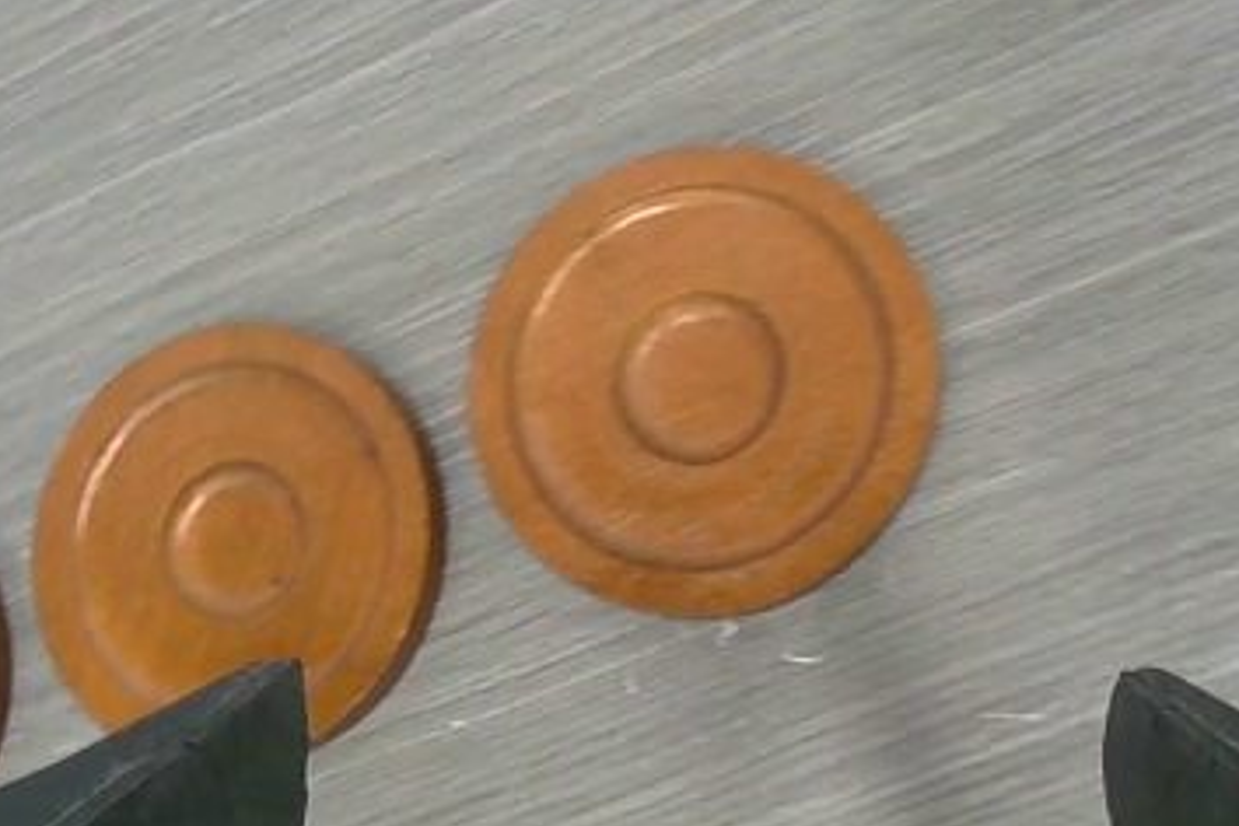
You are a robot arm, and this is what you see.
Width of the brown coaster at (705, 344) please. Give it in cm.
I'd put it at 10.7 cm.
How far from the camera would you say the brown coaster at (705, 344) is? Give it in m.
Maybe 0.315 m.
